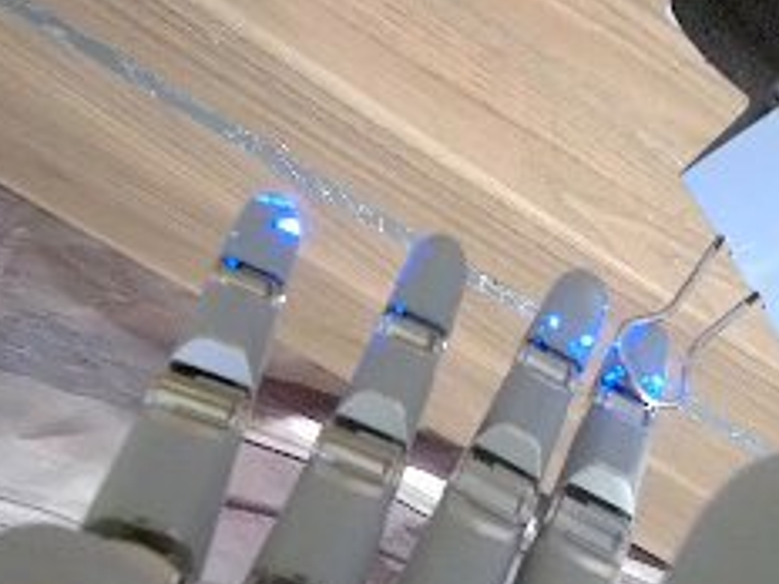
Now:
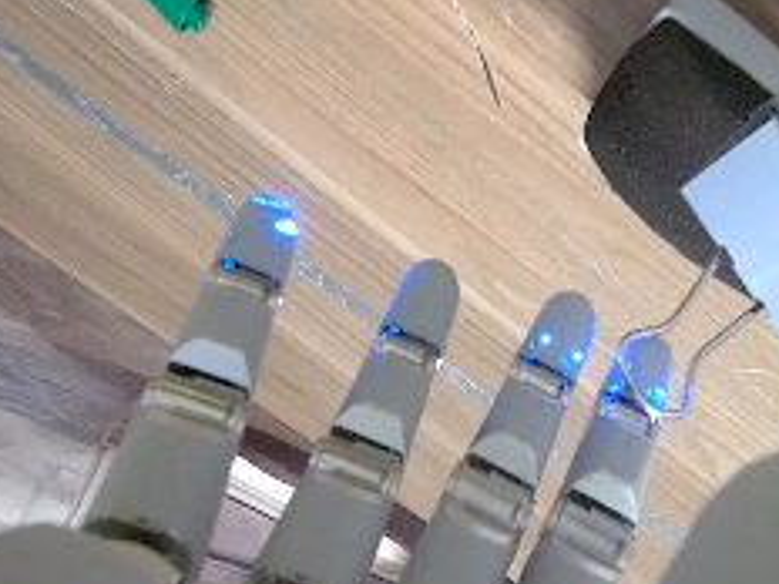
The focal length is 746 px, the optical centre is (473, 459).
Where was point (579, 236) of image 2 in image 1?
[659, 130]
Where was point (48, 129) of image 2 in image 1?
[97, 103]
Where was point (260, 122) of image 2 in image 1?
[311, 58]
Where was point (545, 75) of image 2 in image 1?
out of view
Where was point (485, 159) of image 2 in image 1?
[553, 58]
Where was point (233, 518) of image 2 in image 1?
hidden
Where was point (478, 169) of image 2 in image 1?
[546, 71]
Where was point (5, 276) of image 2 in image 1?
[67, 265]
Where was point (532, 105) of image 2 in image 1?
out of view
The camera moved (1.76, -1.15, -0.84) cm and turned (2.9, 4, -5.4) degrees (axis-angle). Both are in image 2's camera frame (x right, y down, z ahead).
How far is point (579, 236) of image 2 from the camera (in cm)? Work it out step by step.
Match in image 1: (659, 130)
Lens distortion: small, but non-square pixels can throw off triangulation
Depth: about 30.7 cm
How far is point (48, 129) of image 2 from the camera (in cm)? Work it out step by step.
Match in image 1: (97, 103)
Lens distortion: small, but non-square pixels can throw off triangulation
Depth: about 43.9 cm
